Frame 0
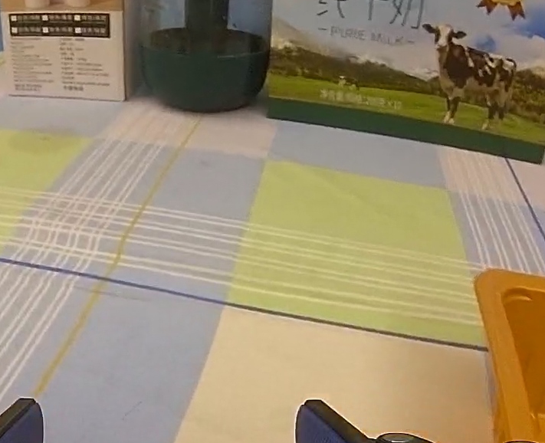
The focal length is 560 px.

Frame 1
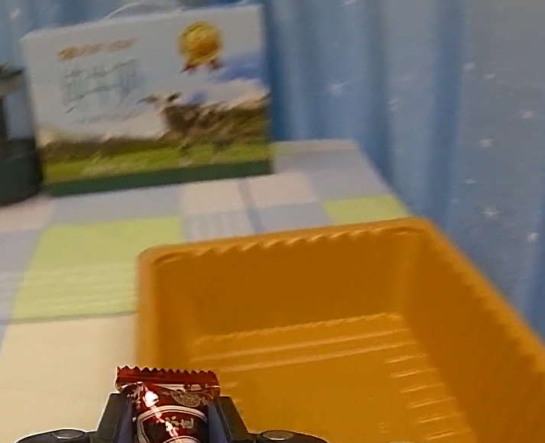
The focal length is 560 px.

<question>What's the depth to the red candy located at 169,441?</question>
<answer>124 millimeters or so.</answer>
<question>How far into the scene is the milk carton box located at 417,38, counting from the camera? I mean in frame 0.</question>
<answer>It's 481 millimeters away.</answer>
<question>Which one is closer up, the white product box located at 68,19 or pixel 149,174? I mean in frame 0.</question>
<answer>Pixel 149,174 is in front.</answer>
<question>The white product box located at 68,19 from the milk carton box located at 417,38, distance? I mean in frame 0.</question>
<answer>My estimate is 325 millimeters.</answer>
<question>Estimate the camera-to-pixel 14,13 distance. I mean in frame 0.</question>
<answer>511 millimeters.</answer>
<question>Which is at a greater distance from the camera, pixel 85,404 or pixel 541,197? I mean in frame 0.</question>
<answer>pixel 541,197</answer>
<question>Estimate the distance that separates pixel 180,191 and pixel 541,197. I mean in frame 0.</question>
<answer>approx 304 millimeters</answer>
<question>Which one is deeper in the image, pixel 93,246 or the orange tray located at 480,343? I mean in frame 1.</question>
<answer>It's pixel 93,246.</answer>
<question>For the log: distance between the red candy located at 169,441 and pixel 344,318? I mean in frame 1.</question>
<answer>Estimated: 307 millimeters.</answer>
